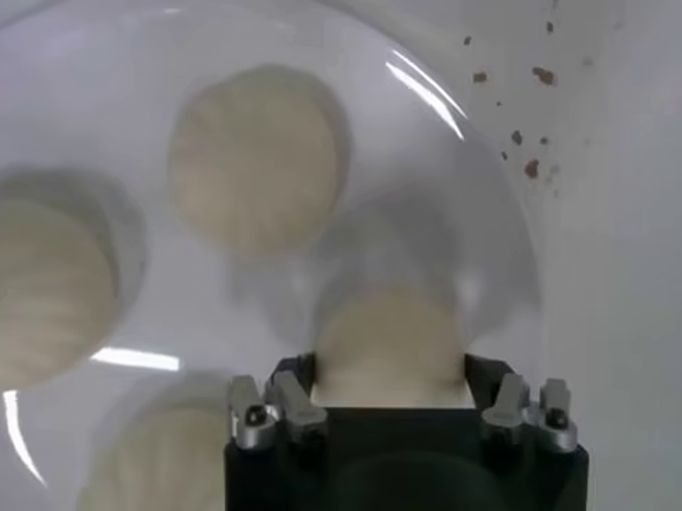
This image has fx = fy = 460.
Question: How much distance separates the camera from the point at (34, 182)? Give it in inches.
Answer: Approximately 8.4 in

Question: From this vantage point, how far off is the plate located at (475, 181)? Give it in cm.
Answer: Approximately 23.8 cm

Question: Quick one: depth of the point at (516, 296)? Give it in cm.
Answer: Approximately 24.3 cm

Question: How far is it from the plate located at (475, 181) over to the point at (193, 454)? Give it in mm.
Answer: Approximately 188 mm

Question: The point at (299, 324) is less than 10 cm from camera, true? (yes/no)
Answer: No

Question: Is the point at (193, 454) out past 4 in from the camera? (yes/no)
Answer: Yes

